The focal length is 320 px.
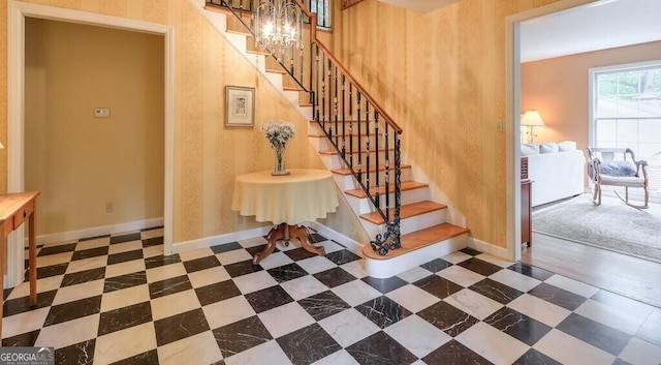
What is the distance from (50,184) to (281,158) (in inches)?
102

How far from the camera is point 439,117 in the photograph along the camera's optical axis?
11.7 feet

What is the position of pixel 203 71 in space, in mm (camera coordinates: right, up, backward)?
(-1273, 1112, -3234)

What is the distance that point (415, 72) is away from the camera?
3779mm

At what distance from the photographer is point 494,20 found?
2.97m

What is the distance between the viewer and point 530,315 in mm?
2115

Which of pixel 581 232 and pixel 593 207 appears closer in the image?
pixel 581 232

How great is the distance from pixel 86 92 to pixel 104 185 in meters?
1.07

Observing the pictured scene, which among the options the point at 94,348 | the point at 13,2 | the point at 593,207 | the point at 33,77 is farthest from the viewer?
the point at 593,207

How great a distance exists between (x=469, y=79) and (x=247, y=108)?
2.32 m

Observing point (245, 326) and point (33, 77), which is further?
point (33, 77)

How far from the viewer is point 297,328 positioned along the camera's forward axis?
78.8 inches

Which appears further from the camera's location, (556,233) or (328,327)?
(556,233)

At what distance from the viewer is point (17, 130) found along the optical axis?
8.30 feet

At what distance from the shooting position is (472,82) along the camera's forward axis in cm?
320

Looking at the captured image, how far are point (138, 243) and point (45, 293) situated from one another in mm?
1153

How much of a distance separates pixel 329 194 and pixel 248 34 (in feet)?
6.46

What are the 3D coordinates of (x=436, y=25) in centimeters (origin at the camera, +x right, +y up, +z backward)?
(115, 171, -349)

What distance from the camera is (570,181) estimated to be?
219 inches

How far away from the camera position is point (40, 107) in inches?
133

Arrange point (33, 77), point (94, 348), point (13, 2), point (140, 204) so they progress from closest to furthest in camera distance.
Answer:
point (94, 348) < point (13, 2) < point (33, 77) < point (140, 204)

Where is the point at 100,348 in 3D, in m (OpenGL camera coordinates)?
(-1.28, -0.93, -1.79)

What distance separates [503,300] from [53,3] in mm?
4195
